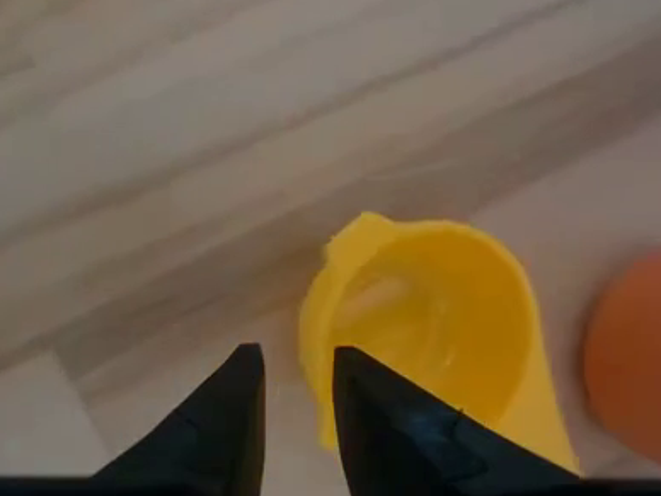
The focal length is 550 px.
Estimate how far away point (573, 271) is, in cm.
19.1
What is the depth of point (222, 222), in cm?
16.1
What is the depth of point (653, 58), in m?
0.188
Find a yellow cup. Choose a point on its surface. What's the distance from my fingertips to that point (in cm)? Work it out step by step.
Where the fingertips would meet: pixel (307, 374), depth: about 11.0 cm
Yellow cup: pixel (419, 292), depth: about 17.1 cm
Ahead = object depth - fingertip depth = 17.1 - 11.0 = 6.1 cm
Right of the fingertips: about 4.1 cm
Down from the fingertips: about -1.5 cm
Total distance = sqrt(ahead^2 + right^2 + down^2) = sqrt(6.1^2 + 4.1^2 + (-1.5)^2) = 7.5 cm
